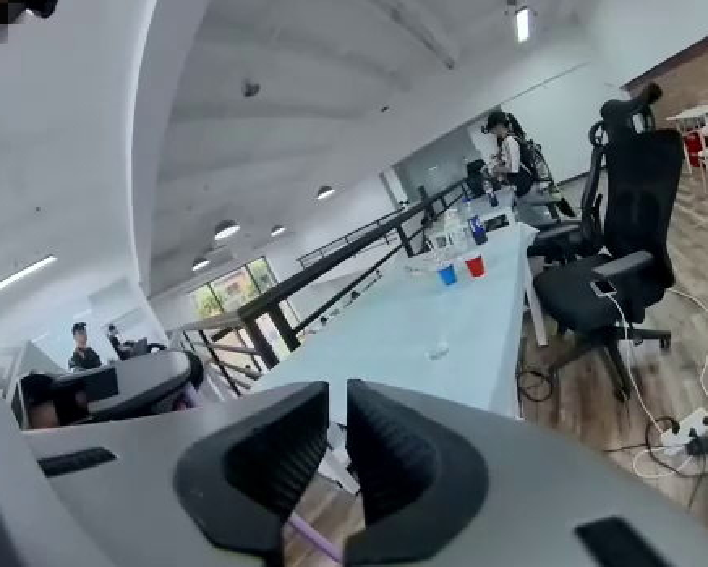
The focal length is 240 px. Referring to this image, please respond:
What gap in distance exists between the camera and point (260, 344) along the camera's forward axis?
3.665 ft

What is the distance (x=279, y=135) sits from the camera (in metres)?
4.21

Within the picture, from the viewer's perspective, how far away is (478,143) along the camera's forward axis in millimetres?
4904

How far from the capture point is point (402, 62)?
11.922 ft

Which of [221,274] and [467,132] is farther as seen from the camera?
[221,274]

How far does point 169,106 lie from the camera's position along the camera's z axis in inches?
35.54

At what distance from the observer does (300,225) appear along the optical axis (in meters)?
6.14

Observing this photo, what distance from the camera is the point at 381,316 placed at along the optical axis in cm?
96.3

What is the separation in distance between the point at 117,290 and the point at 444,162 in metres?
7.91

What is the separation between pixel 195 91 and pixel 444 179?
5.56 metres

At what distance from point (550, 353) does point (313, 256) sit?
534.1 centimetres

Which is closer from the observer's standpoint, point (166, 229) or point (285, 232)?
point (166, 229)

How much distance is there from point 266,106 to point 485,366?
14.835 ft

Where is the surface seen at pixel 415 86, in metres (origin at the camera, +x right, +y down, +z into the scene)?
(1.545, -4.623, 4.690)

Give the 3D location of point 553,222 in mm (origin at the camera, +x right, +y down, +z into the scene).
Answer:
(1224, -341, 1250)

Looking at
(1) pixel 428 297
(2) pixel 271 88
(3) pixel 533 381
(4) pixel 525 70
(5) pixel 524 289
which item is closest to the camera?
(5) pixel 524 289

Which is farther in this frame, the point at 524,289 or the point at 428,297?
the point at 428,297

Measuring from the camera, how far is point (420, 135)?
519.6 cm

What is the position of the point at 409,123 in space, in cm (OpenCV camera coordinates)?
(140.8, -387.4, 521.5)

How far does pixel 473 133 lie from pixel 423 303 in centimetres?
591.5

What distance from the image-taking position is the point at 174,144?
2.88m

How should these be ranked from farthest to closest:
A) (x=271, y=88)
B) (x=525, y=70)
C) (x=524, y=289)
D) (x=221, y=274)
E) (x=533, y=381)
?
(x=221, y=274), (x=525, y=70), (x=271, y=88), (x=533, y=381), (x=524, y=289)

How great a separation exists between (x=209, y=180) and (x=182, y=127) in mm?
1505
